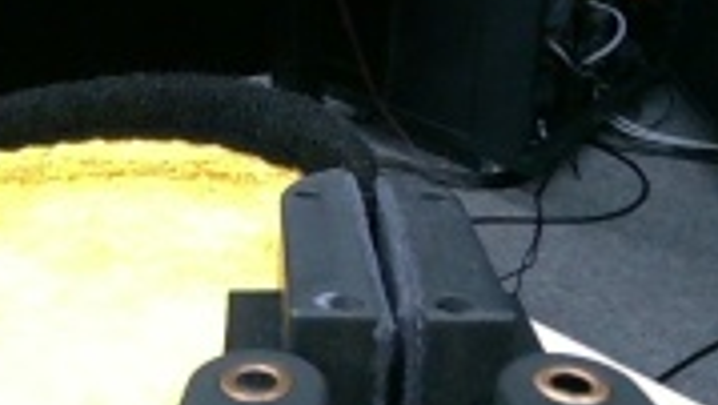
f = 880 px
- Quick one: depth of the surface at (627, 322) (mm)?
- 1582 millimeters
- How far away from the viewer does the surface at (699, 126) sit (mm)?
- 2091 millimeters
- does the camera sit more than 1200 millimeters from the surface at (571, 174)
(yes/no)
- yes
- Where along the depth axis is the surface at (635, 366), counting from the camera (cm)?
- 149.6 centimeters
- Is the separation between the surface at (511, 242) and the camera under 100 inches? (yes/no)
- yes
